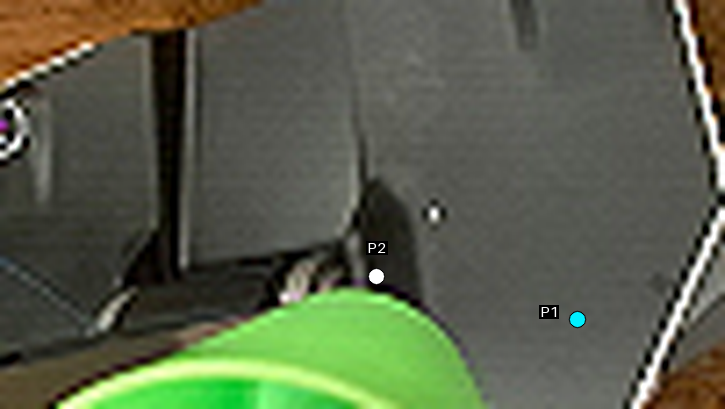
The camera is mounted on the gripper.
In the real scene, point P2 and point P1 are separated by 13.1cm, point to point.
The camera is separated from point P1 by 38.0cm.
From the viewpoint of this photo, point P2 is 43.3cm away.
